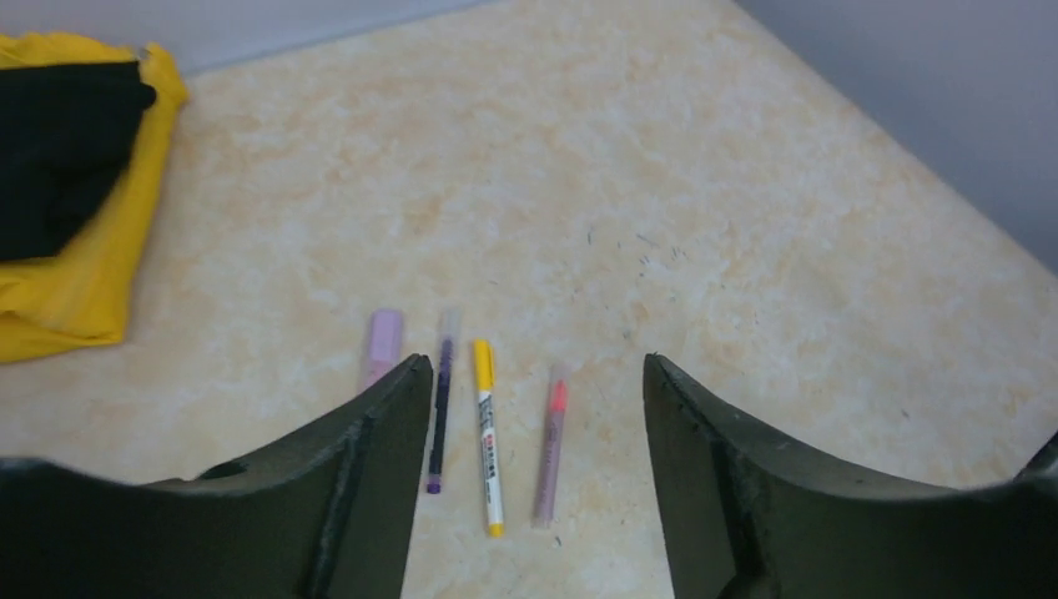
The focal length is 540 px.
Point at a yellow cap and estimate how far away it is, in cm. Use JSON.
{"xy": [483, 362], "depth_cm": 40.7}
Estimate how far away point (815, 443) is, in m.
0.43
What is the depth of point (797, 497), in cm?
6.1
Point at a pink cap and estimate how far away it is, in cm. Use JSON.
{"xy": [558, 397], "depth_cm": 41.2}
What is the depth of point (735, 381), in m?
0.44
